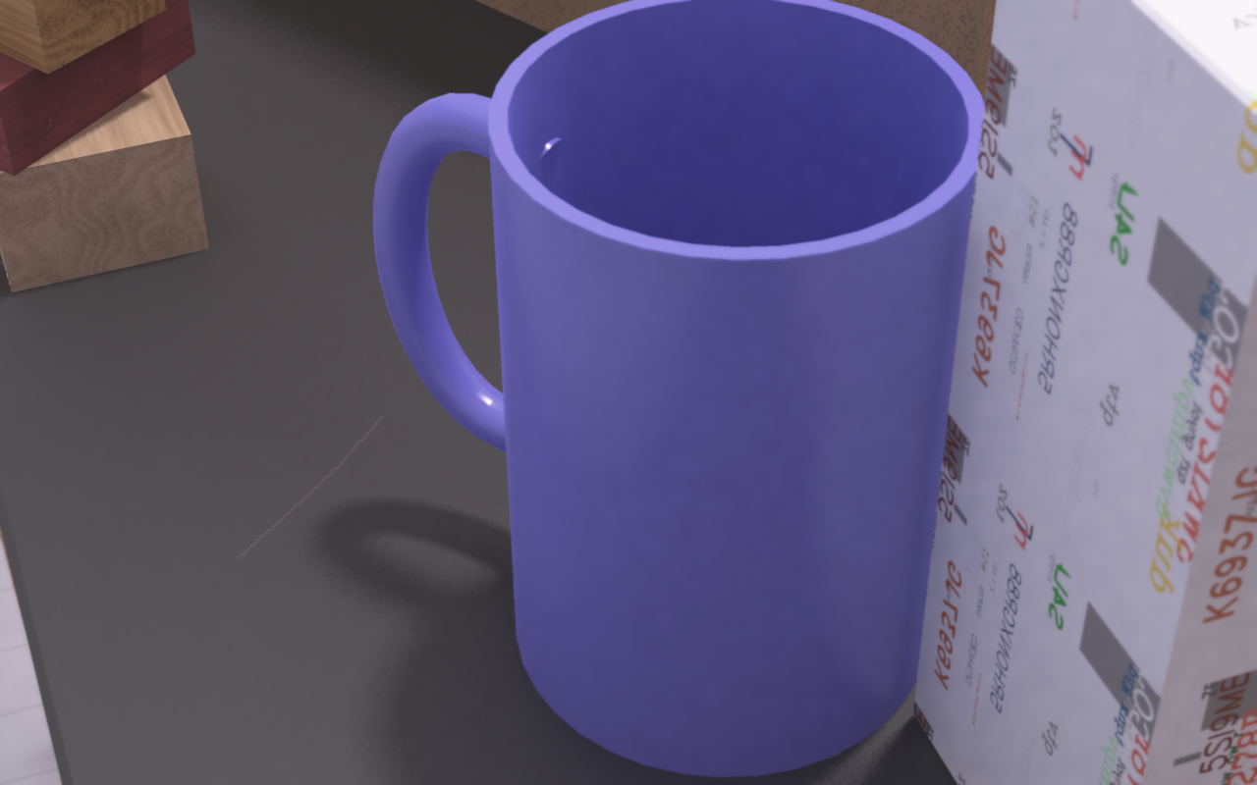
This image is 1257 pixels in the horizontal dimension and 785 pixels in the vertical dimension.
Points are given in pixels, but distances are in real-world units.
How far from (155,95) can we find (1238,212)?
30.7cm

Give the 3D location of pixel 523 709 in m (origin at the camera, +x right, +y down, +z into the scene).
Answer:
(-0.019, 0.058, 0.393)

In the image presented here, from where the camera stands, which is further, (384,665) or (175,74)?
(175,74)

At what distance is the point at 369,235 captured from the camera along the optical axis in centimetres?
50.9

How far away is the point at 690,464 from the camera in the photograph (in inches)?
13.18

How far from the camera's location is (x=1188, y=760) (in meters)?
0.311

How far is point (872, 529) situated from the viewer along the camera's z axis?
0.352 m

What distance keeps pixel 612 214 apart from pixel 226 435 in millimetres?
112

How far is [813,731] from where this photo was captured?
0.378 meters

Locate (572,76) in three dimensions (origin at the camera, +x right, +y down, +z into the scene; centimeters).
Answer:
(-0.9, -5.3, 36.3)

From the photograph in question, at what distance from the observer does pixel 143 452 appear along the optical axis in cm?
44.9

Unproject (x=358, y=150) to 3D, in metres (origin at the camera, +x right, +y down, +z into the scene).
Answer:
(-0.067, -0.060, 0.536)

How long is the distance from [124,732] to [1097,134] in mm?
210

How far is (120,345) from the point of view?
1.564ft

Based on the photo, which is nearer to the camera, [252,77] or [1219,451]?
[1219,451]

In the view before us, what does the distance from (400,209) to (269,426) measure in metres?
0.084

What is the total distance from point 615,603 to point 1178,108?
14.1 cm

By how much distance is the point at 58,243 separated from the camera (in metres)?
0.489

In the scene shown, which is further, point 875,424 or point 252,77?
point 252,77

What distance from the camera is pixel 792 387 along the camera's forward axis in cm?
32.5

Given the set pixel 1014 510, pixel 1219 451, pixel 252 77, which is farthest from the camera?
pixel 252 77

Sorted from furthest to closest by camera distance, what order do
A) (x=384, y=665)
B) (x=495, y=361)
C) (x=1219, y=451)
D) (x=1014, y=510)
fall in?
(x=495, y=361) > (x=384, y=665) > (x=1014, y=510) > (x=1219, y=451)

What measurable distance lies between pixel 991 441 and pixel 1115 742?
0.162 feet
